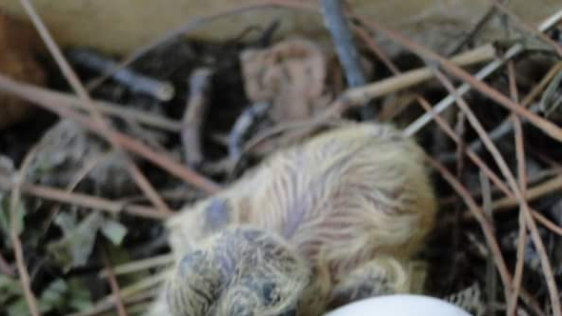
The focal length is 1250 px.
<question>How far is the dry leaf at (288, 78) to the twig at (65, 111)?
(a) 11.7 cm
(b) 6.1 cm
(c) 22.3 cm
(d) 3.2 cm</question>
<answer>d</answer>
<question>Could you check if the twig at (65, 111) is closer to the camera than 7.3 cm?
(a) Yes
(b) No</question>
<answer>b</answer>
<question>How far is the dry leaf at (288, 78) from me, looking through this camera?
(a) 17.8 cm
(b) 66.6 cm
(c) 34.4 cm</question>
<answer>a</answer>
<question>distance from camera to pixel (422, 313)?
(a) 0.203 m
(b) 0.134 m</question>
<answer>b</answer>
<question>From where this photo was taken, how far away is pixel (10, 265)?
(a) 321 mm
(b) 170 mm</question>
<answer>b</answer>
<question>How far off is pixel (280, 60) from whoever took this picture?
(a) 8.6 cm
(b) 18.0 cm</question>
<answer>b</answer>
